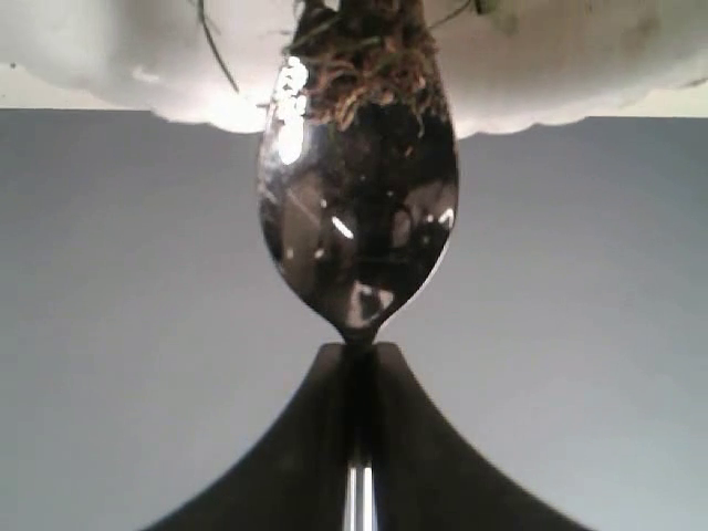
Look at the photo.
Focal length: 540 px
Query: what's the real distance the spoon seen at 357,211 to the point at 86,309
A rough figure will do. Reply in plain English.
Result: distance from the spoon seen at 357,211 to the point at 86,309 is roughly 0.65 m
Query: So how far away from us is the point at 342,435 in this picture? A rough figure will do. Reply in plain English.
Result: Seen from the camera, the point at 342,435 lies at a depth of 0.09 m.
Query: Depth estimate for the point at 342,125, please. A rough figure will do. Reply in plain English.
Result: The distance from the camera to the point at 342,125 is 0.10 m.
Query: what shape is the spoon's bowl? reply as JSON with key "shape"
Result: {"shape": "oval"}
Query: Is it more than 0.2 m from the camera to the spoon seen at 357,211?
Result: No.
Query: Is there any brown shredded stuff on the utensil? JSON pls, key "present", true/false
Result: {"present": true}
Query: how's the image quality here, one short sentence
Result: The image is a bit soft and grainy, with bright glare on the shiny metal.
